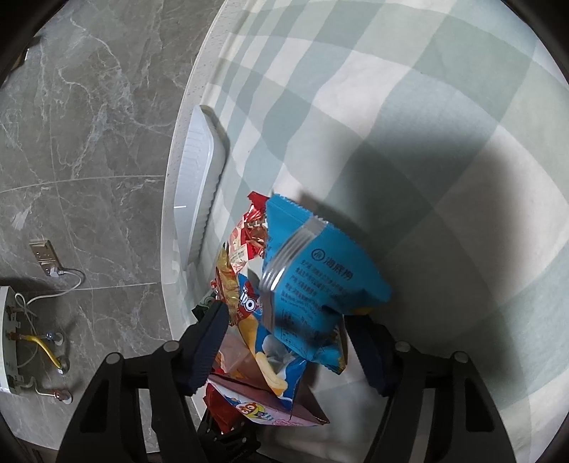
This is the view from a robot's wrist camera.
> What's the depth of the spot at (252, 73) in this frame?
In camera coordinates, the spot at (252, 73) has a depth of 19.6 cm.
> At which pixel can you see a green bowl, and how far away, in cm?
I can't answer that: there isn't a green bowl in the photo.
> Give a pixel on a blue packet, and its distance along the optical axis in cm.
(313, 273), 8.4 cm
